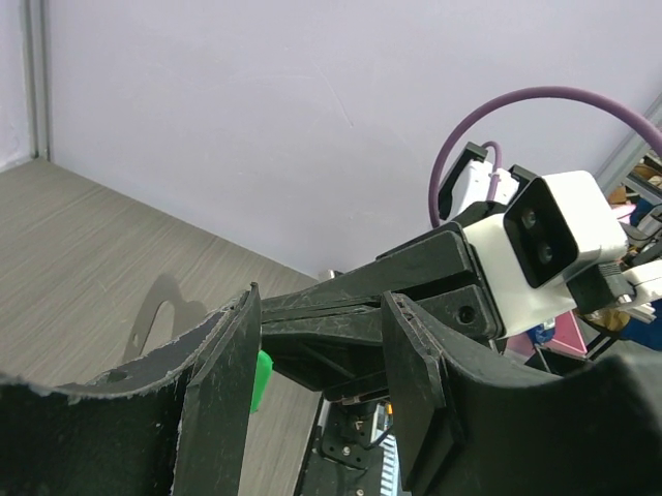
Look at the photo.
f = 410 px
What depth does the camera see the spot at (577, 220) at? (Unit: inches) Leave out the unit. 6.3
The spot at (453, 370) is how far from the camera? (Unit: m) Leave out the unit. 0.074
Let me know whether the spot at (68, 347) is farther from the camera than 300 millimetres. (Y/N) Y.
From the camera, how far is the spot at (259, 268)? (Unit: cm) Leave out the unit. 80.8
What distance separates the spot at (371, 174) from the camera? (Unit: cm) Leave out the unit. 75.3
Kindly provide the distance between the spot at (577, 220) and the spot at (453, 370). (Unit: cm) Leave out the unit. 11.9
